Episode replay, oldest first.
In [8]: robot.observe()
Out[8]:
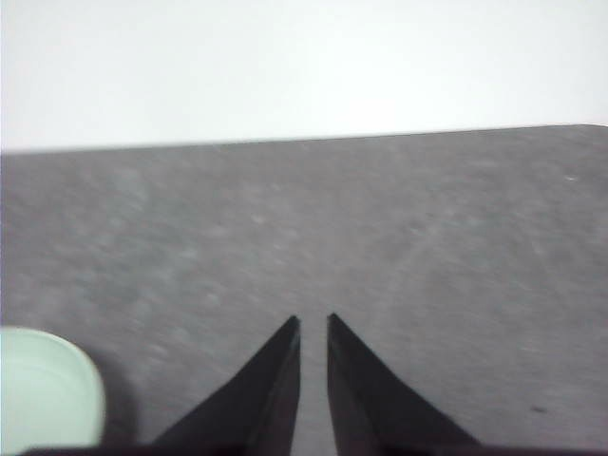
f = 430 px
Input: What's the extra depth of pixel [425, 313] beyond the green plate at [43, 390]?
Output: Roughly 6.1cm.
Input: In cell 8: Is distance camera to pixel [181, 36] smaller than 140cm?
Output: Yes
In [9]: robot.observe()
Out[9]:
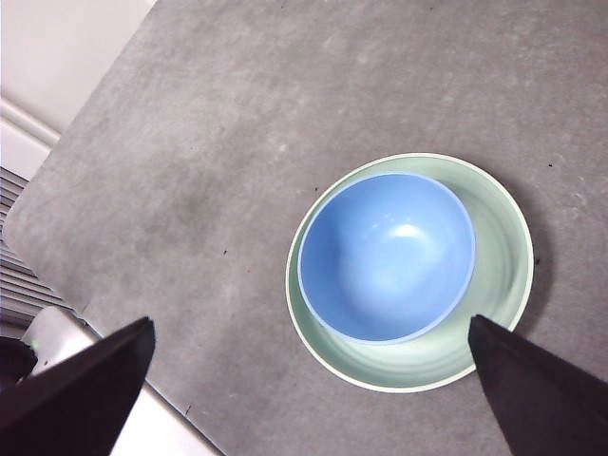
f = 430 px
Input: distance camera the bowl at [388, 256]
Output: It's about 37.5cm away.
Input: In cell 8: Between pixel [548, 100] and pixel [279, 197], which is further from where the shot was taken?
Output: pixel [548, 100]
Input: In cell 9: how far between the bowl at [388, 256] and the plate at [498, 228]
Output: Straight line: 9.2cm.
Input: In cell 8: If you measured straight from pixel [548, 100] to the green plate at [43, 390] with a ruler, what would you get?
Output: roughly 76.2cm
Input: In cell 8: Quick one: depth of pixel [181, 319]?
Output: Pixel [181, 319] sits about 33.6cm away.
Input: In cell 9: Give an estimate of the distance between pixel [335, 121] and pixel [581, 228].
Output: It's about 26.0cm.
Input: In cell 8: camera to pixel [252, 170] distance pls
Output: Somewhere near 61.2cm.
